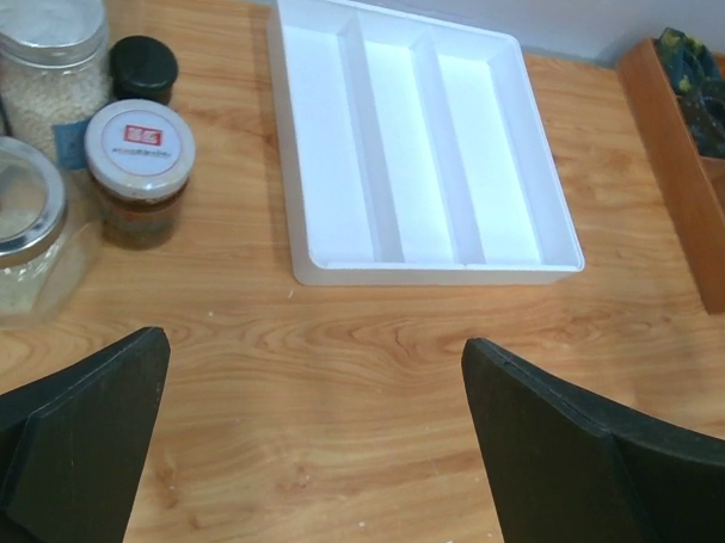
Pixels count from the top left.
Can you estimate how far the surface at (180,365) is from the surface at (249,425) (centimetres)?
6.3 cm.
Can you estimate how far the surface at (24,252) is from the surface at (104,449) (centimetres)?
18.0 cm.
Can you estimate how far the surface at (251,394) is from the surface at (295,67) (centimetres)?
30.1 cm.
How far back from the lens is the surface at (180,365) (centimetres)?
34.5 cm.
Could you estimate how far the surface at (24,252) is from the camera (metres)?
0.236 m.
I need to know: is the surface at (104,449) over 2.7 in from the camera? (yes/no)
Yes.
